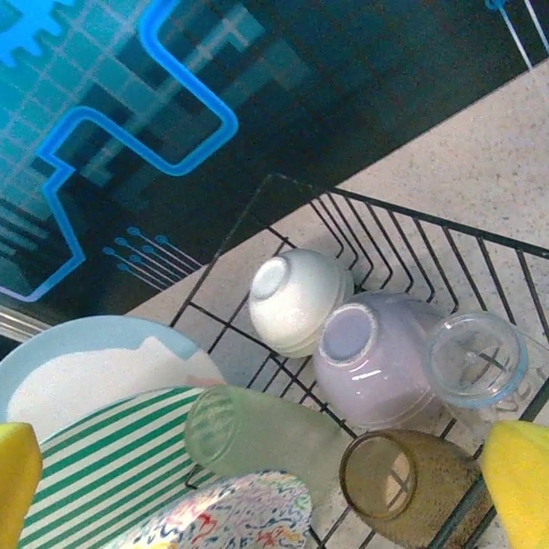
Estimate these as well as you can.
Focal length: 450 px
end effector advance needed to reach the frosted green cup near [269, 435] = 160 mm
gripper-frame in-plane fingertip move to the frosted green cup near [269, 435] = right by 9 mm, down by 160 mm
